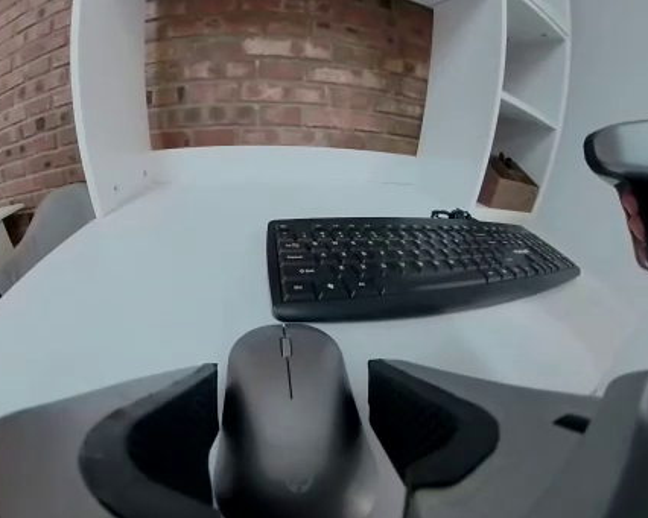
How far does the camera sit from the white counter near column 111, row 307? Round it.
About 14 cm

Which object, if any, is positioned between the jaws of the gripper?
A dark grey computer mouse

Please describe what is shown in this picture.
A gripper is positioned around a dark grey computer mouse on a white desk, with a black keyboard beyond it, white shelving to the right and a brick wall in the background.

Depth of the spot at pixel column 203, row 450 from the viewer? Round it.
About 7 cm

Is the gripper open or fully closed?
Open, with its jaws apart

